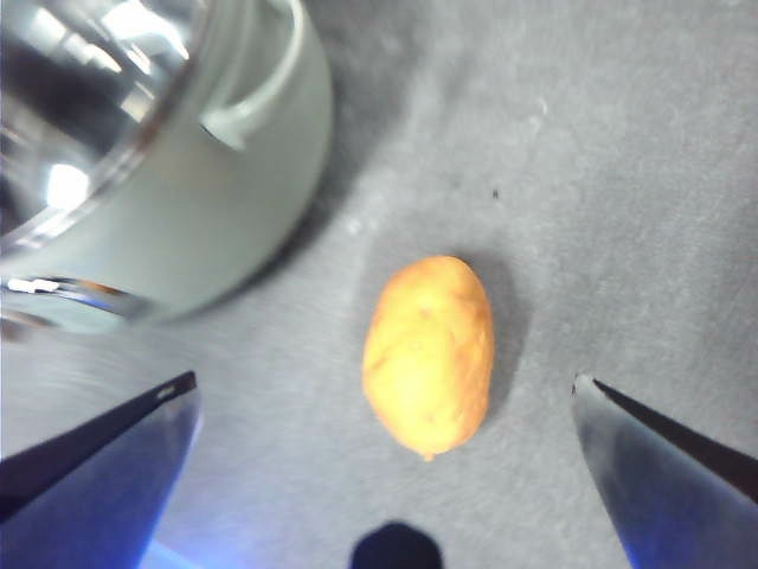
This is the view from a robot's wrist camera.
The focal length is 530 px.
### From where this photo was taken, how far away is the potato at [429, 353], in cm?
Roughly 23.5 cm.

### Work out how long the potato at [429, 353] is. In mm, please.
I make the potato at [429, 353] about 94 mm.

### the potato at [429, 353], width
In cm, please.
My estimate is 6.2 cm.

